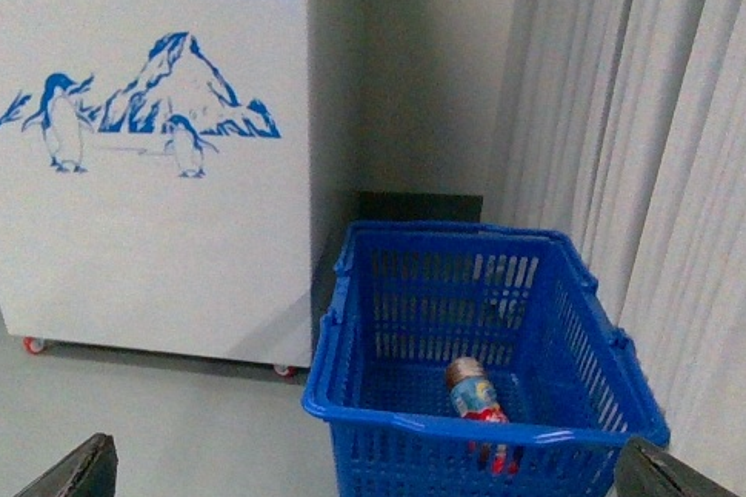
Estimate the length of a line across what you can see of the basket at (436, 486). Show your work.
Actual span ~ 32.8 cm
Edges: (311, 371), (662, 414)
Span in pixels = sqrt((662 - 311)**2 + (414 - 371)**2) = 354 px
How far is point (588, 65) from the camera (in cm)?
75.4
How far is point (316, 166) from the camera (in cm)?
80.3
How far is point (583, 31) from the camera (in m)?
0.774
